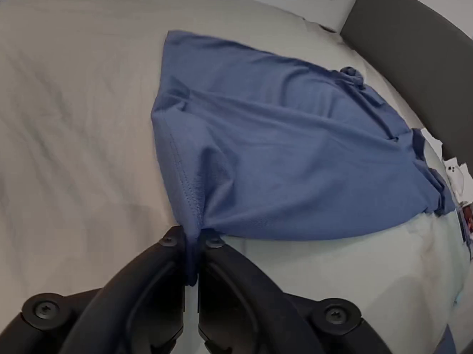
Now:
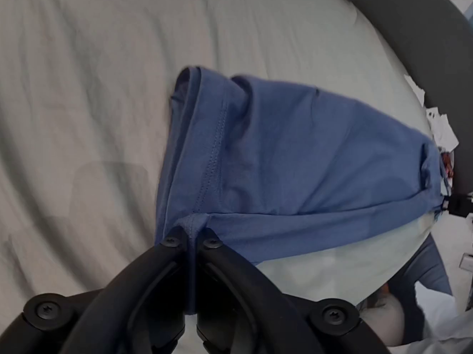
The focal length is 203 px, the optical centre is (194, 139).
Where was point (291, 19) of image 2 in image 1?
[299, 128]
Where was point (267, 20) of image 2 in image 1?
[265, 148]
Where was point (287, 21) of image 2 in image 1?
[293, 134]
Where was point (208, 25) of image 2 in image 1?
[162, 200]
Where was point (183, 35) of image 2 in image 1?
[118, 237]
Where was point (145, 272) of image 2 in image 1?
on the gripper
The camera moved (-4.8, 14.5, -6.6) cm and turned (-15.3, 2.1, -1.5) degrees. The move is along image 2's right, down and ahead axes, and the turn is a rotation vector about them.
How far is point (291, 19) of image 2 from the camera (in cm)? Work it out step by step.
In image 1: (299, 128)
Lens distortion: too large to triangulate
Depth by eye ≈ 30.9 cm
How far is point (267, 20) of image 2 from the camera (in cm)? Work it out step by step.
In image 1: (265, 148)
Lens distortion: too large to triangulate
Depth by eye ≈ 27.5 cm
